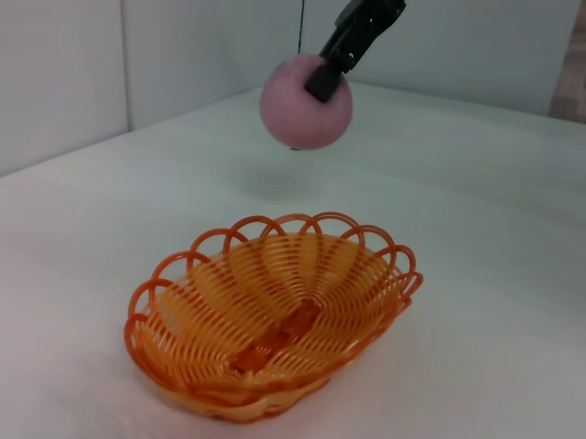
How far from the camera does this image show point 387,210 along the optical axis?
443 millimetres

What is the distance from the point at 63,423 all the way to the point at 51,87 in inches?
12.34

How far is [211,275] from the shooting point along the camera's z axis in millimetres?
301

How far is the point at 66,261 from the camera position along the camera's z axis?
1.149 feet

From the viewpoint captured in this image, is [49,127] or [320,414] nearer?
[320,414]

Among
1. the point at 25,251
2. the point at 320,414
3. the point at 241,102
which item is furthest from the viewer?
the point at 241,102

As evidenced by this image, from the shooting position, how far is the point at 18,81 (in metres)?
0.44

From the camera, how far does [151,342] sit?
251 millimetres

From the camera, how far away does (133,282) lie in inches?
13.16

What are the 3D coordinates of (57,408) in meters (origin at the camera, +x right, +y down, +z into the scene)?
(-0.100, 0.082, 0.247)

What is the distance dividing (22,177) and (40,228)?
89mm

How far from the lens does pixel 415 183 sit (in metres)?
0.50

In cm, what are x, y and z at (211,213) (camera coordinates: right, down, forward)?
(-5.6, -0.6, 41.9)

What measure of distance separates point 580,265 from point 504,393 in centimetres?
15.9

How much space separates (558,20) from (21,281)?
652 mm

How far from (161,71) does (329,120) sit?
0.26 meters

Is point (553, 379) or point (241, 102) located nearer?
point (553, 379)

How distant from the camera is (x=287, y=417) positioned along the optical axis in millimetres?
250

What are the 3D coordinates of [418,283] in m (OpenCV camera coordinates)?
(0.064, 0.030, 0.272)

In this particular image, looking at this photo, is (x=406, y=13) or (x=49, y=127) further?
(x=406, y=13)

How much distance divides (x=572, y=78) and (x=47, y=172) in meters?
0.63

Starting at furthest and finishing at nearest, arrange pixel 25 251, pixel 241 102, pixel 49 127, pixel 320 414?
pixel 241 102
pixel 49 127
pixel 25 251
pixel 320 414

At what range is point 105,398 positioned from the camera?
254 millimetres
